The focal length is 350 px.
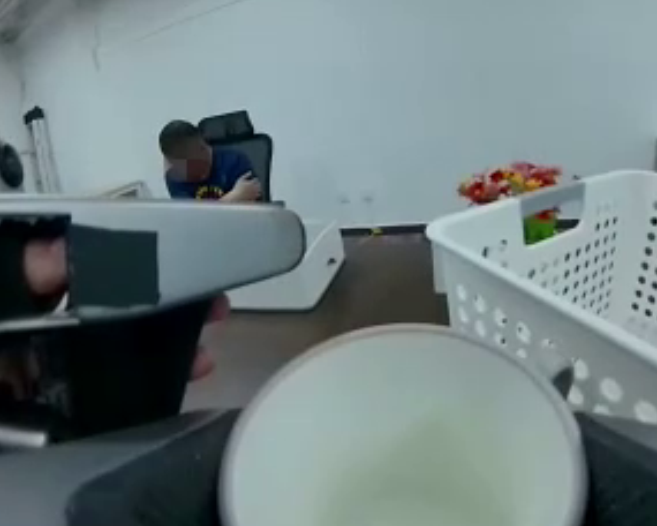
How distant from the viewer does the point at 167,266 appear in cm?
9.7

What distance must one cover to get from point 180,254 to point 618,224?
13.79 inches

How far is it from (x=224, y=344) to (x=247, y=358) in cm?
5.8

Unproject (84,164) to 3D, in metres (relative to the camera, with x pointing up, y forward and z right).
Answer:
(1.095, 3.764, -2.919)

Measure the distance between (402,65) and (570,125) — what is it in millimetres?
1341

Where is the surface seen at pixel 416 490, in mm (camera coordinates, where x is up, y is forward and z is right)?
(-57, 76, 19)

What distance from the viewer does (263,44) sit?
256.6 centimetres

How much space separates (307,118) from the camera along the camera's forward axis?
2705 mm

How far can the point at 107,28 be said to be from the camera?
2.98 meters

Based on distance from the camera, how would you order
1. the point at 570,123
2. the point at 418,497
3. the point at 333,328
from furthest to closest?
1. the point at 570,123
2. the point at 333,328
3. the point at 418,497

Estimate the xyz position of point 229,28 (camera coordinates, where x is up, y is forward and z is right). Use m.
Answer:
(1.929, 2.600, -0.906)

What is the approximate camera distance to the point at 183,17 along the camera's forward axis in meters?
2.68

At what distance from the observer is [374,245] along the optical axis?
0.73 m

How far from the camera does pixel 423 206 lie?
2.70 m

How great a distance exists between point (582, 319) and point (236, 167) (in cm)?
167.3

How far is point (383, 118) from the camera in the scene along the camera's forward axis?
2.51m

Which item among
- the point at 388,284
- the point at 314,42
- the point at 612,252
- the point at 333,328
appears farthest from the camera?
the point at 314,42

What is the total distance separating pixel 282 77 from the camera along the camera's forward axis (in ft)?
8.63

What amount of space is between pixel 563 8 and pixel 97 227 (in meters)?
2.91

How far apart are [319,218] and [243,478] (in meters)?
3.00

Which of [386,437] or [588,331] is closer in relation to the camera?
[386,437]

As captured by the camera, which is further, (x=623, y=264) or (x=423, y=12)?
(x=423, y=12)

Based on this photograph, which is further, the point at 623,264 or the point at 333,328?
the point at 333,328
